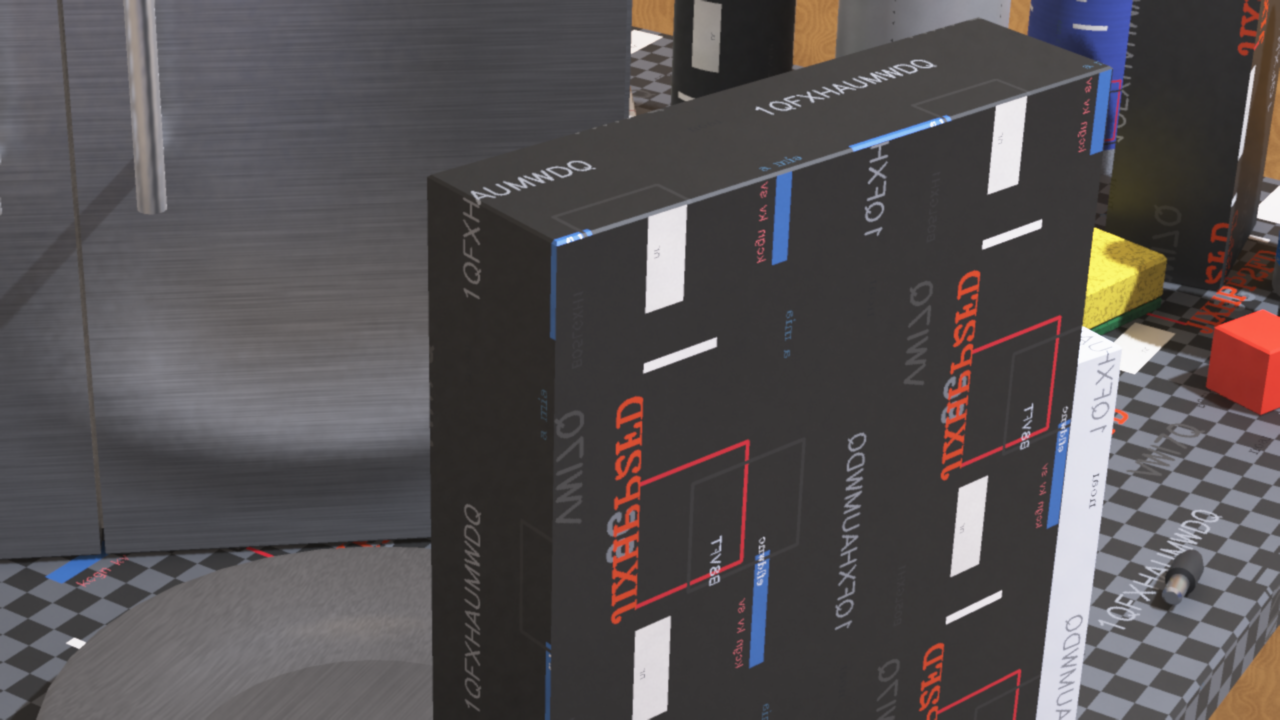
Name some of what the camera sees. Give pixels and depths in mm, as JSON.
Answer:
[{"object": "plug", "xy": [1182, 576], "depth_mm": 1043}]

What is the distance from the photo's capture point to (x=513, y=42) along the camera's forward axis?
0.974 m

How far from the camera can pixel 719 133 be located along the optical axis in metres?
0.714

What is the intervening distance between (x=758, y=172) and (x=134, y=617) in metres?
0.387

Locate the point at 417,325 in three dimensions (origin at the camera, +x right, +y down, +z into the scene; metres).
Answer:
(-0.089, -0.014, 1.023)

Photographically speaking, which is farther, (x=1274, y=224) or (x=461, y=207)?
(x=1274, y=224)

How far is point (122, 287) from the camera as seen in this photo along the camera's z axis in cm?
99.7

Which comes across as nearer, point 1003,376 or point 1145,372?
point 1003,376

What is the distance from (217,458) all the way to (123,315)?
0.074 meters

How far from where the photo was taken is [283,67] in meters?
0.966

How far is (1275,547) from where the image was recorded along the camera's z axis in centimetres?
108.5

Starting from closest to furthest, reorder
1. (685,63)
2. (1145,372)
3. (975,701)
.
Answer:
(975,701) < (1145,372) < (685,63)

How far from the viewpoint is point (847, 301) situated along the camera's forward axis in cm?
72.9

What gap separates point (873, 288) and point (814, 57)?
3.579 feet

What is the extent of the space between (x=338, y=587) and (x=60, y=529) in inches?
4.91

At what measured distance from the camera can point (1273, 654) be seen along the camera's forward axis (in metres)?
1.790

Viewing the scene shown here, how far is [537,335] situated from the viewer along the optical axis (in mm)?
663

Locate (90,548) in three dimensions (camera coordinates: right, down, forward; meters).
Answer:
(-0.224, 0.077, 1.047)
